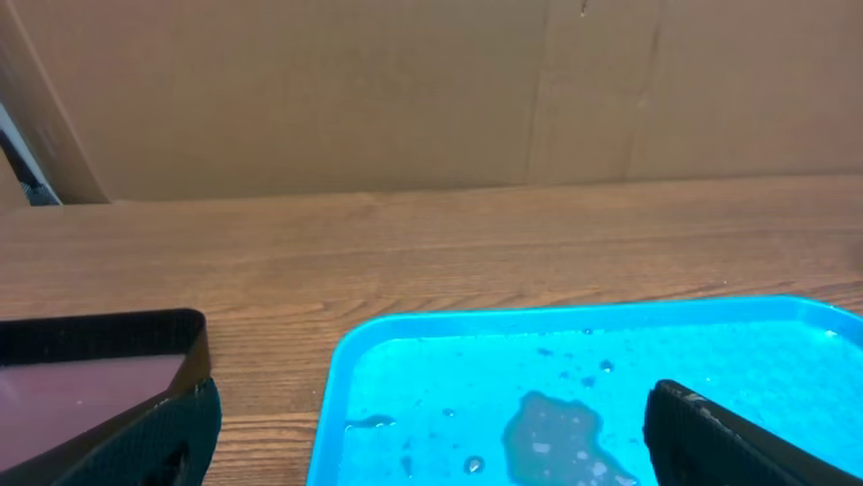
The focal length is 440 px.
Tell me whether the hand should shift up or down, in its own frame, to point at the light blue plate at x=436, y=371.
Move the gripper down.
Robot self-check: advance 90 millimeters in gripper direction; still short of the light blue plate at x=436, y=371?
Yes.
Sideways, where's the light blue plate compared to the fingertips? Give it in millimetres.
3 millimeters right or so.
